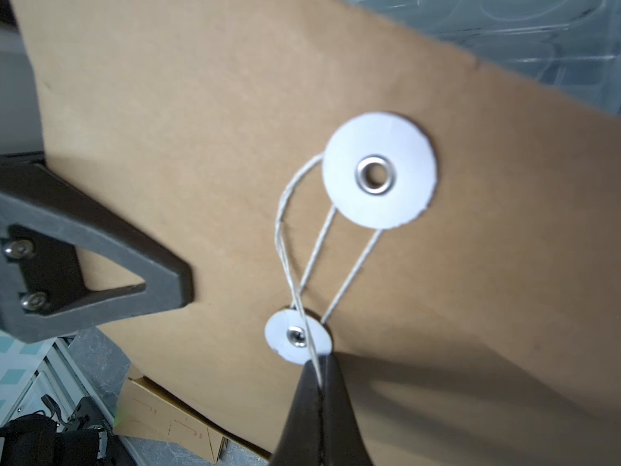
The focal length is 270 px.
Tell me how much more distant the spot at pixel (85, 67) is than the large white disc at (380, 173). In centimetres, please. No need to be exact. about 2 cm
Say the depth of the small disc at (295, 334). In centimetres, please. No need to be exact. about 9 cm
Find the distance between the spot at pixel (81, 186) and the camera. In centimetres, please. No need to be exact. about 11 cm
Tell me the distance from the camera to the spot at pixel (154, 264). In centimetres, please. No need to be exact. about 10 cm
